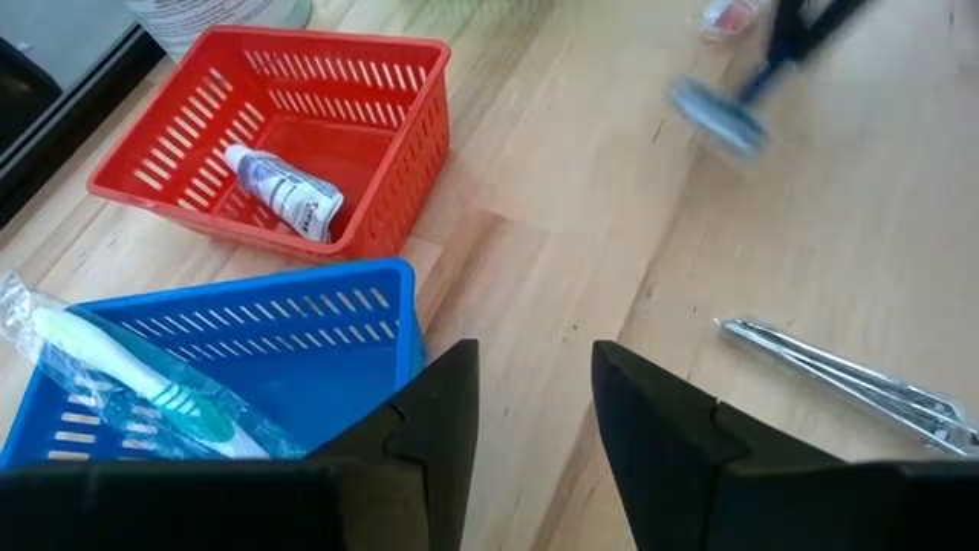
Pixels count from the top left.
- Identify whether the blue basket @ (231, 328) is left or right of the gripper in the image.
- Left.
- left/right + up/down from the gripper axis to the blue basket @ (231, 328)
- Left: 118 mm / down: 32 mm.
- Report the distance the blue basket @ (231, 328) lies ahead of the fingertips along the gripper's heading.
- 87 mm.
